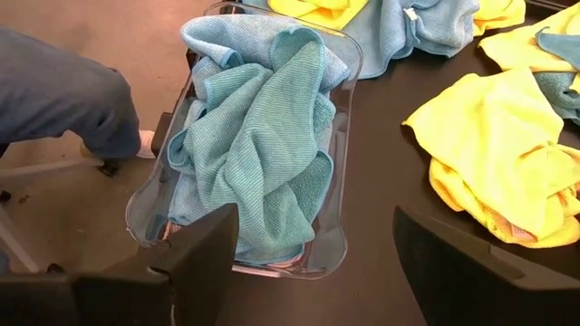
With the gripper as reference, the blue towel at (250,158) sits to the left.
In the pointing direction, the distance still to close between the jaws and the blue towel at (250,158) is eleven centimetres.
